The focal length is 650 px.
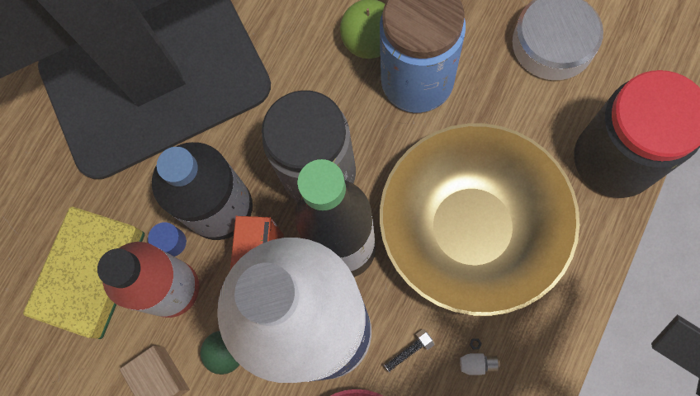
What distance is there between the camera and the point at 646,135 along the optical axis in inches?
20.65

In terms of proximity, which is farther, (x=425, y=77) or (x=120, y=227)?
(x=120, y=227)

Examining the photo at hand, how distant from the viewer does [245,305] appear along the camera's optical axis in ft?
1.048

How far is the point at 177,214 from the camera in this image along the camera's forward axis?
1.824ft

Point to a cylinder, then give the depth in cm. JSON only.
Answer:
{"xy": [167, 238], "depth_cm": 62.8}

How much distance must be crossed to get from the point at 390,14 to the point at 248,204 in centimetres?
22.6

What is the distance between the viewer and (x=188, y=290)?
1.990ft

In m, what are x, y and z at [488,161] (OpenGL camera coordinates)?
(0.135, 0.036, -0.637)

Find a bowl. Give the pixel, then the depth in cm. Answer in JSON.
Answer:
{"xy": [480, 219], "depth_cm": 63.5}

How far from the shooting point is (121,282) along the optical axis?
50.9 cm

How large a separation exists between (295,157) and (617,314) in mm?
1232

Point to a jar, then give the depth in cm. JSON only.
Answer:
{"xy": [420, 51], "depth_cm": 54.7}

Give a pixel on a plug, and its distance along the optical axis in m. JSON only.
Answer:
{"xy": [479, 364], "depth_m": 0.586}

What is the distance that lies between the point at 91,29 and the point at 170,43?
6.31 inches

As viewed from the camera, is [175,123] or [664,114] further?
[175,123]

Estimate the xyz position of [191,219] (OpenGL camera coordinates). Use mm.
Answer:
(-136, -18, -561)

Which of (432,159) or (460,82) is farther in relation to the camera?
(460,82)

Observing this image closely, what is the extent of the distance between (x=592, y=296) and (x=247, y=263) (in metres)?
0.374

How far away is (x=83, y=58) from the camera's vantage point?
70.1 cm

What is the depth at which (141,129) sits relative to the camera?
0.676 meters

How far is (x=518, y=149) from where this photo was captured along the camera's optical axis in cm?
62.0
